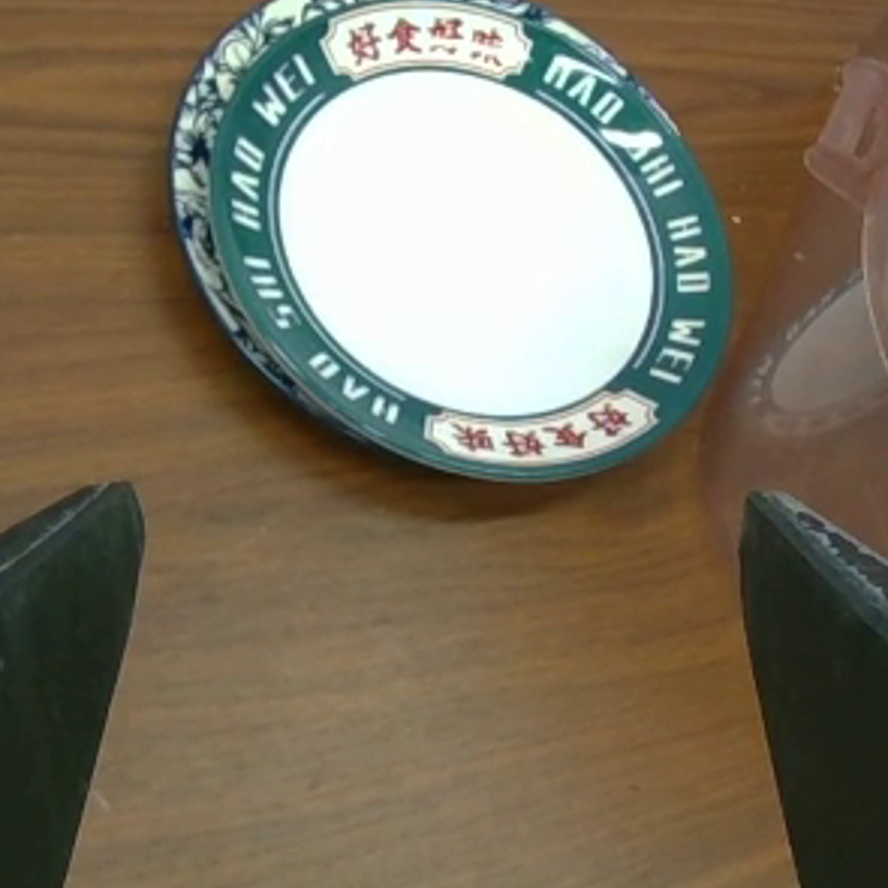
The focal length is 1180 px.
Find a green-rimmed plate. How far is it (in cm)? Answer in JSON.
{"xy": [471, 242], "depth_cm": 44.6}
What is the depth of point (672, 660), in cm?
40.8
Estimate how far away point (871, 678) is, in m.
0.098
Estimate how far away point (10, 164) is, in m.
0.401
